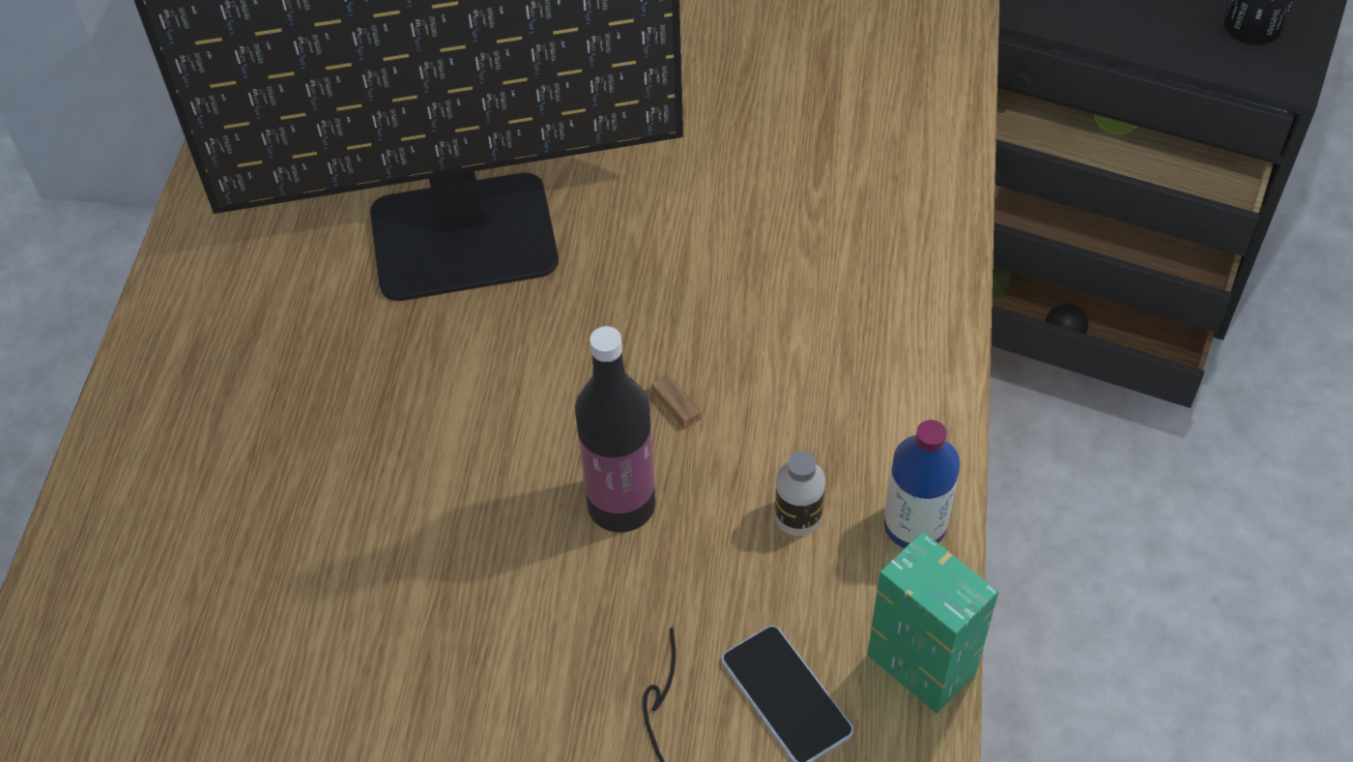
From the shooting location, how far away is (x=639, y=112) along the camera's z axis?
6.448 feet

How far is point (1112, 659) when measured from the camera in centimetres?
243.5

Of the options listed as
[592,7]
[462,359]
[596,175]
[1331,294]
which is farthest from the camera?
[1331,294]

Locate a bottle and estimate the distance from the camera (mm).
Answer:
(799, 494), 1764 mm

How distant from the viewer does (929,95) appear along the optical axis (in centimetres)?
221.0

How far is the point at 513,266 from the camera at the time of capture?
2044mm

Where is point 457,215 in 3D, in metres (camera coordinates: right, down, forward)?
(-0.269, -0.203, 2.059)

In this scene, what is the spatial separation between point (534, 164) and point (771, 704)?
0.805 m

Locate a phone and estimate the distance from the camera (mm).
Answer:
(787, 695), 1708 mm

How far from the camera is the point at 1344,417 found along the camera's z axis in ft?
8.763

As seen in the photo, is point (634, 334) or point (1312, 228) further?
point (1312, 228)

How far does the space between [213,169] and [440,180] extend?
263 mm

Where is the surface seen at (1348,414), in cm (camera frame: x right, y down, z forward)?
(107.1, 5.3, 267.4)

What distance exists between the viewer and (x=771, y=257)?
205.5 cm

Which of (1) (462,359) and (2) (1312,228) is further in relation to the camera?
(2) (1312,228)

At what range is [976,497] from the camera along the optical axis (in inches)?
72.81

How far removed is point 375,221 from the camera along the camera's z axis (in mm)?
2091

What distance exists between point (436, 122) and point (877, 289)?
0.558 meters

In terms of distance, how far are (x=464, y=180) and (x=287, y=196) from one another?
0.683 feet
